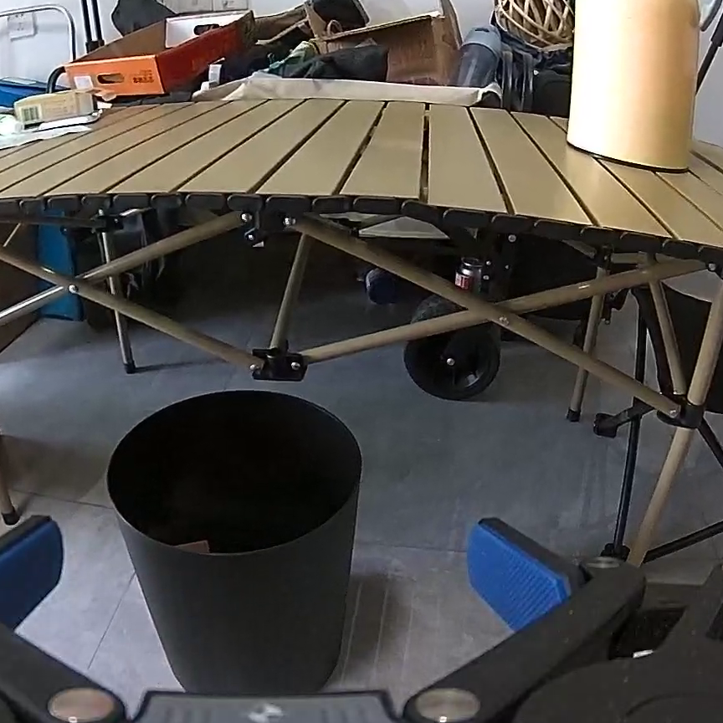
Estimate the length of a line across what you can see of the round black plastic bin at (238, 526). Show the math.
True size ≈ 18.3 cm
Edges: (125, 542), (354, 542)
Size in pixels = 354 - 125 = 229 px
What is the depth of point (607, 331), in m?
1.214
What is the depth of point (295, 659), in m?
0.530
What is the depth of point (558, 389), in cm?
105.0
